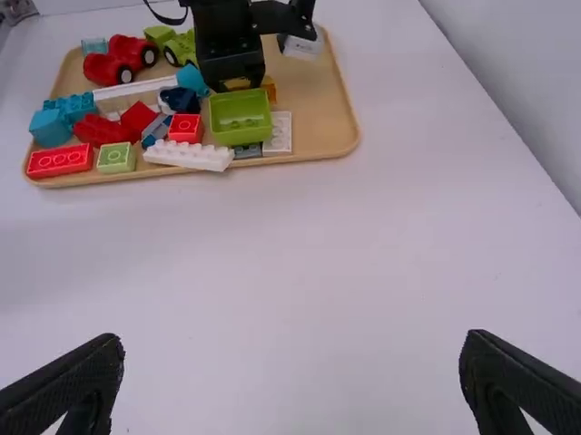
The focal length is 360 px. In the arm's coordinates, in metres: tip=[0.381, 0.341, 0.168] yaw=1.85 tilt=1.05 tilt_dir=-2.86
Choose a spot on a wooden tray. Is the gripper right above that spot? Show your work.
Wooden tray: at (343, 118)
Where the gripper would land: (298, 423)
Error right in the image ≈ 0.059 m
Error up in the image ≈ 0.325 m
Image right, in the arm's axes = (cos(yaw), sin(yaw)) = (cos(1.85), sin(1.85)) = (-0.276, 0.961)
Image up, in the arm's axes = (-sin(yaw), cos(yaw)) = (-0.961, -0.276)
Move = error right · image right + error up · image up = 0.059 · (-0.276, 0.961) + 0.325 · (-0.961, -0.276) = (-0.329, -0.033) m
Goal = tip + move = (0.381, 0.341) + (-0.329, -0.033) = (0.052, 0.308) m
Length of the move = √((-0.329)² + (-0.033)²) = 0.331 m
Lined up (within 0.02 m)? 0.331 ≥ 0.02, so no
